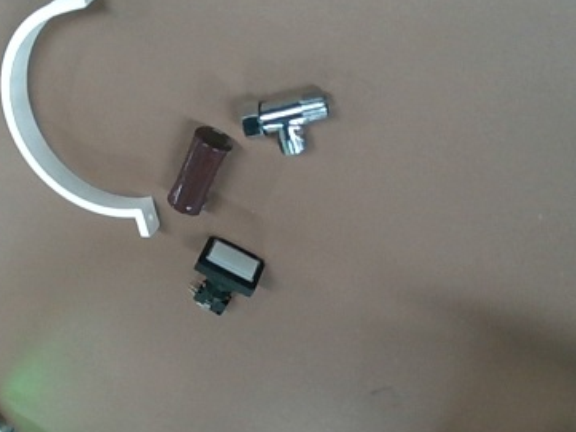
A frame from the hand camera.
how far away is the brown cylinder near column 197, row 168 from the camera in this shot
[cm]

44 cm

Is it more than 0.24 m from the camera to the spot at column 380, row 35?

yes

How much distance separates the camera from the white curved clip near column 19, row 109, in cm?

46 cm

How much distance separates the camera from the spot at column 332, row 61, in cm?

42 cm

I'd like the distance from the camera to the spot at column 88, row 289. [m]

0.54 m

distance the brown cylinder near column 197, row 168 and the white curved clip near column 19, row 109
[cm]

14 cm

